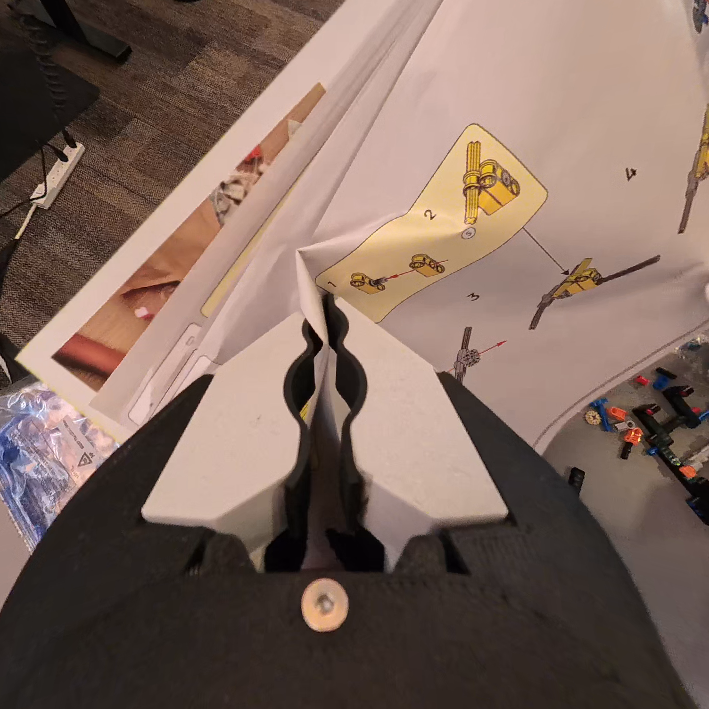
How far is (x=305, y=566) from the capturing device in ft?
0.705

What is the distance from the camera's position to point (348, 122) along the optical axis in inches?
4.49

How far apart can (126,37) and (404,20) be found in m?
1.920

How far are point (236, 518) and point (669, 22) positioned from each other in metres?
0.168

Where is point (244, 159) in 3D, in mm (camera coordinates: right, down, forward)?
(-35, -62, 116)

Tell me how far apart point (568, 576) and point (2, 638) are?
7.8cm

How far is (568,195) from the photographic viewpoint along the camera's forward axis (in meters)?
0.130

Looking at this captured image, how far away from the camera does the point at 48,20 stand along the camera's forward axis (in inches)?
53.22

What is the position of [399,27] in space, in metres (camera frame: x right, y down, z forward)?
(0.012, -0.092, 0.105)

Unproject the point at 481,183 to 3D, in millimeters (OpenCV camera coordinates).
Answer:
(39, -54, 122)

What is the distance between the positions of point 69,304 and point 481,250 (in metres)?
0.140

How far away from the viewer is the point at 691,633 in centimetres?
33.2

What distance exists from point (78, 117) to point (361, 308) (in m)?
1.699

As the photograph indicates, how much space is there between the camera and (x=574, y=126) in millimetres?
116

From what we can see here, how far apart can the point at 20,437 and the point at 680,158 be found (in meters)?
0.342

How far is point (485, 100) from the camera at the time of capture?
11.0 centimetres

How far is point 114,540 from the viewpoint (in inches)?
2.30

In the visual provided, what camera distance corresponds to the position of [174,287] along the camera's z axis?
12.2cm
